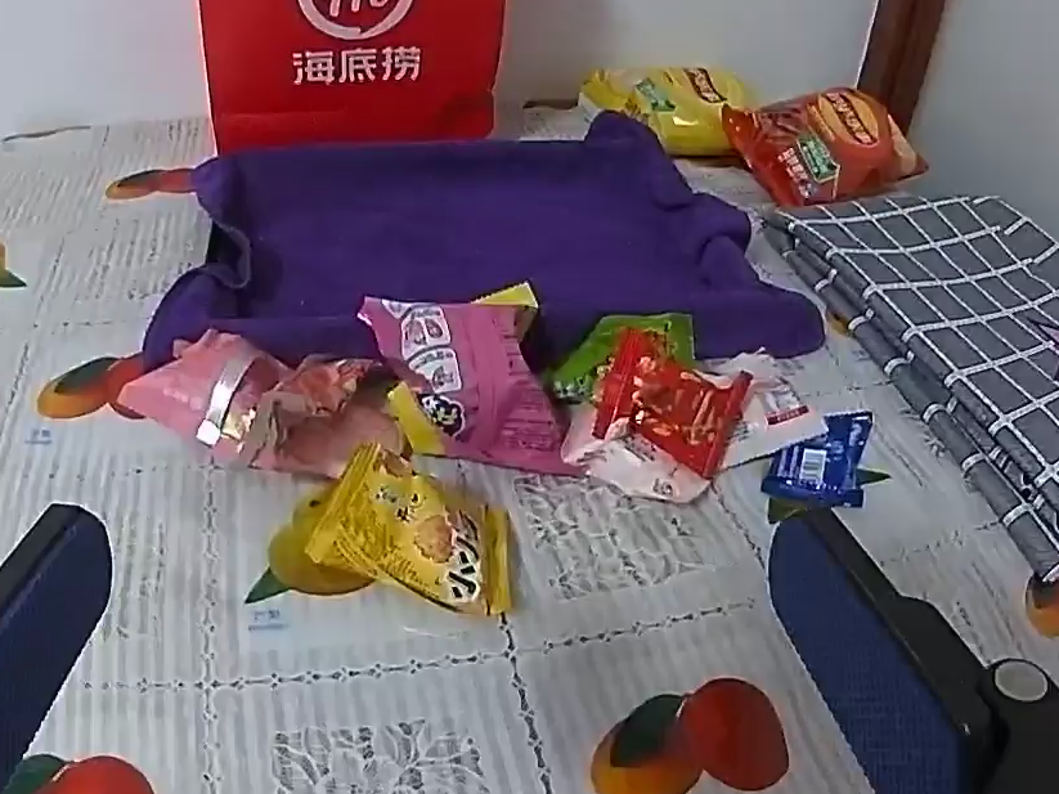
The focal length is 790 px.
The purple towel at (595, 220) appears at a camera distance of 57 cm.
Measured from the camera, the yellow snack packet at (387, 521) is 31 cm away.
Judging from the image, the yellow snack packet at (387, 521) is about 8 cm long.
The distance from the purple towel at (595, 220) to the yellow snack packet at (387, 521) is 32 cm.
